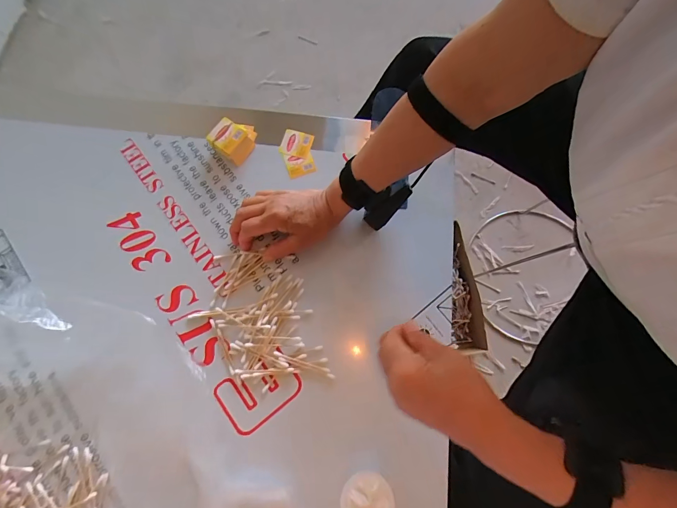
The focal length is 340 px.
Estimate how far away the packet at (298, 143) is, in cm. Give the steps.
Edges: (282, 140), (311, 147)
Actual size: about 4.4 cm
Size in pixels = sqrt((311 - 282)^2 + (147 - 140)^2) = 30 px
Distance from the camera = focal length * actual size / size in pixels = 340 * 4.4 / 30 = 49.9 cm
